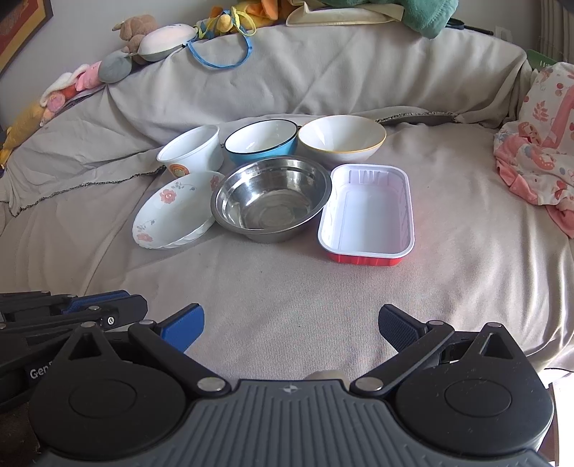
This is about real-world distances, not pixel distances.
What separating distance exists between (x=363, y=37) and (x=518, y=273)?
2.022ft

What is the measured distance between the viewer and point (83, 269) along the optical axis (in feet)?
1.443

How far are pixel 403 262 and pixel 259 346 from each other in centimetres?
20.8

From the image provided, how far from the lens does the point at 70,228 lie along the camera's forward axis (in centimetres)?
54.9

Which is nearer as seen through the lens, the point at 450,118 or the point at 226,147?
the point at 226,147

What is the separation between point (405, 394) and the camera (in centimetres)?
5.0

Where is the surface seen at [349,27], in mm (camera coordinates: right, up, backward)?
(147, 529, -491)

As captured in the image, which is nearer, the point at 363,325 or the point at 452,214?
the point at 363,325

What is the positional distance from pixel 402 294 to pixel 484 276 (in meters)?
0.124

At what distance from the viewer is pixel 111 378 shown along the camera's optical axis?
50 mm

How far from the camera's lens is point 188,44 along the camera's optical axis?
0.548 meters

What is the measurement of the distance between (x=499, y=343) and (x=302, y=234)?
1.066 feet

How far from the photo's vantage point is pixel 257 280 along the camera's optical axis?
34.9 cm

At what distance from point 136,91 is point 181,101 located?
0.155 m

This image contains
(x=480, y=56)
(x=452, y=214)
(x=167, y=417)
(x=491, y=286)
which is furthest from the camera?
(x=480, y=56)

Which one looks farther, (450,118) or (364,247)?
(450,118)

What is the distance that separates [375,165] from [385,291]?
0.682ft

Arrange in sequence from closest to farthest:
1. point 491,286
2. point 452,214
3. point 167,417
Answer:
point 167,417, point 491,286, point 452,214

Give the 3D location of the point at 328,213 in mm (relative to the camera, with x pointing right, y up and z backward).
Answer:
(51, 38, -349)

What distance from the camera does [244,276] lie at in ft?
1.166

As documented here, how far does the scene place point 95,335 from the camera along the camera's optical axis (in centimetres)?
6.7

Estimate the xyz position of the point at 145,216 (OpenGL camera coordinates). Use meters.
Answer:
(-0.273, 0.049, -0.453)

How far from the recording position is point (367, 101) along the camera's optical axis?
24.58 inches
